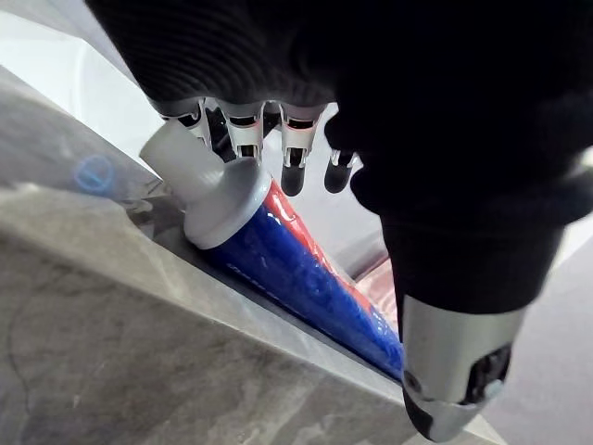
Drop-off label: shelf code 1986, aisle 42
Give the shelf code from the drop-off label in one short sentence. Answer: The shelf code is 1986.
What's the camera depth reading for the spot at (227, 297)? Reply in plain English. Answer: From the viewpoint of this photo, the spot at (227, 297) is 8.6 centimetres away.
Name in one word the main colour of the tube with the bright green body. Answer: Blue
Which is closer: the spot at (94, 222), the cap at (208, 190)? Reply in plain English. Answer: When the spot at (94, 222) and the cap at (208, 190) are compared by distance to the camera, the closer is the spot at (94, 222).
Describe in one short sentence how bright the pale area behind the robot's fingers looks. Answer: It looks brightly lit and almost white.
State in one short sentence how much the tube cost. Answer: I can't tell the tube's price from the photo.
